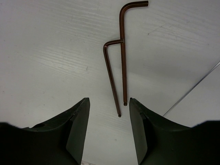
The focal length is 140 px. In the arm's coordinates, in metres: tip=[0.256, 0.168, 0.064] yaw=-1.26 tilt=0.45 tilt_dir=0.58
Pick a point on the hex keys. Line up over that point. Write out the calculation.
Hex keys: pixel (123, 62)
Spot straight below the gripper: (114, 80)
Error right in the picture ≈ 0.012 m
Error up in the picture ≈ 0.029 m
Picture right, in the arm's axes = (cos(yaw), sin(yaw)) = (cos(-1.26), sin(-1.26)) = (0.306, -0.952)
Picture up, in the arm's axes = (-sin(yaw), cos(yaw)) = (0.952, 0.306)
Move = error right · picture right + error up · picture up = 0.012 · (0.306, -0.952) + 0.029 · (0.952, 0.306) = (0.031, -0.003) m
Target = tip + move = (0.256, 0.168) + (0.031, -0.003) = (0.287, 0.165) m
Length of the move = √(0.031² + (-0.003)²) = 0.031 m
Already lined up (within 0.02 m)? 0.031 ≥ 0.02, so no
